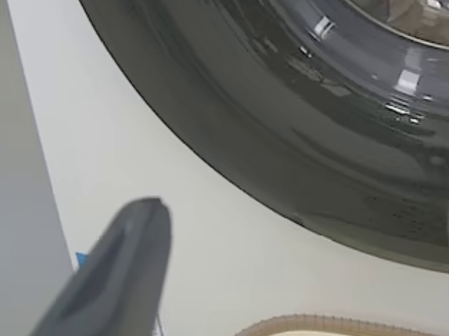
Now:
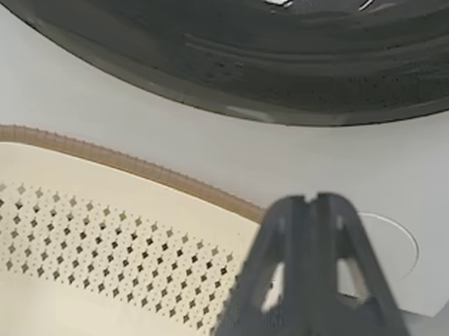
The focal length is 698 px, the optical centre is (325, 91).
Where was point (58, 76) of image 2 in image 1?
[324, 259]
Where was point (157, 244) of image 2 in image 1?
out of view
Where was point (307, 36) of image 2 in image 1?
out of view
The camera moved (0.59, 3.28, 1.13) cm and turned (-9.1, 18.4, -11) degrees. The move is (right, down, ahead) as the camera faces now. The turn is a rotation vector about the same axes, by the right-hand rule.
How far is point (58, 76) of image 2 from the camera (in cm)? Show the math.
In image 1: (324, 259)
Lens distortion: small
With the camera's turn undone = (324, 259) rotated by (9.1, -18.4, 11) degrees = (72, 126)
Parallax in y = 126 - 76 = 50 px
Pixels from centre = 126 - 91 = 35 px
Depth = (focal length * move down - pixels from centre * move ahead) / parallax = (698 * 3.28 - 35 * 1.13) / 50 = (2289.44 - 39.55) / 50 = 2249.89 / 50 = 45.0 cm
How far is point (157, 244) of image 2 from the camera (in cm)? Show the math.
In image 1: out of view, so can't triangulate
Estimated depth: about 49.7 cm
